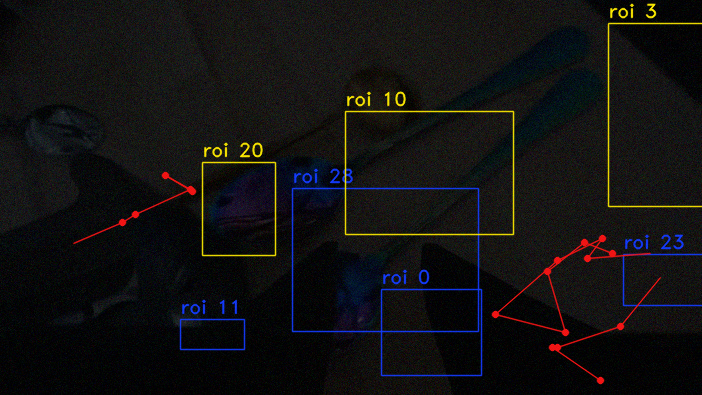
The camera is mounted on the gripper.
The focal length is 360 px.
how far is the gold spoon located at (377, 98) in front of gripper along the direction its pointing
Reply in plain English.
The gripper's remaining advance to be level with the gold spoon located at (377, 98) is 9.2 centimeters.
